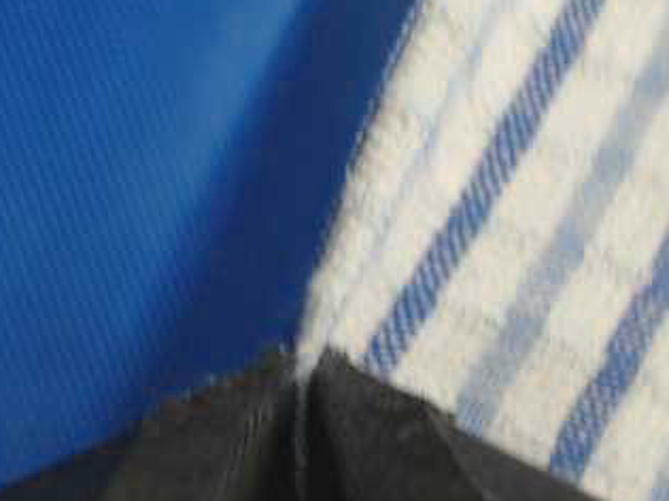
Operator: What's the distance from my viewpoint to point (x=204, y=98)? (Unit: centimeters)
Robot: Somewhere near 18.4 centimeters.
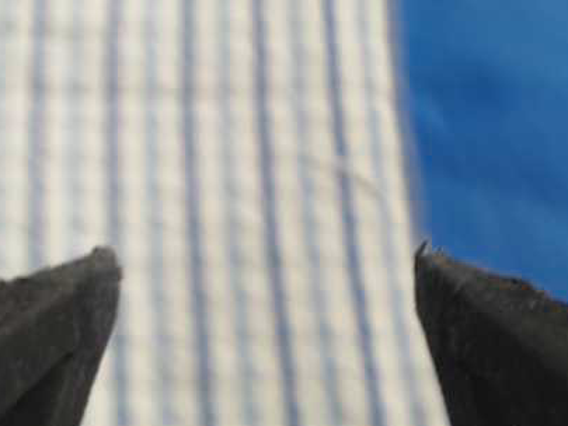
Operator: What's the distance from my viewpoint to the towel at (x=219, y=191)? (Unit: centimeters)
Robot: Somewhere near 30.8 centimeters.
